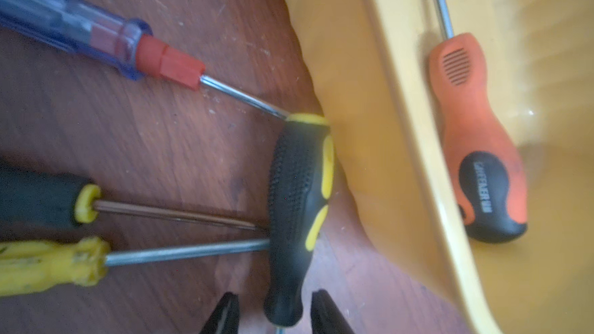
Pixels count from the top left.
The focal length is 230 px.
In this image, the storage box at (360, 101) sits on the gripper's right.
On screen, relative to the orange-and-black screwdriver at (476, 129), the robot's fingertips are lower.
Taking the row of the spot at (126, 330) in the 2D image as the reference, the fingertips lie above it.
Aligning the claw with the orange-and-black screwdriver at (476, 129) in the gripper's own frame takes 10 cm to the right and 5 cm up.
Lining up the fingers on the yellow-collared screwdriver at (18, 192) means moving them 9 cm to the left and 5 cm up.
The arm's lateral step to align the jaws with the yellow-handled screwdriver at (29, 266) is 9 cm to the left.
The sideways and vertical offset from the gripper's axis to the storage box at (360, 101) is 3 cm to the right and 7 cm up.
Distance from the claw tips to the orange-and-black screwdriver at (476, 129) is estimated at 12 cm.
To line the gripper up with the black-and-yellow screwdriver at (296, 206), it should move 1 cm to the right and 4 cm up.
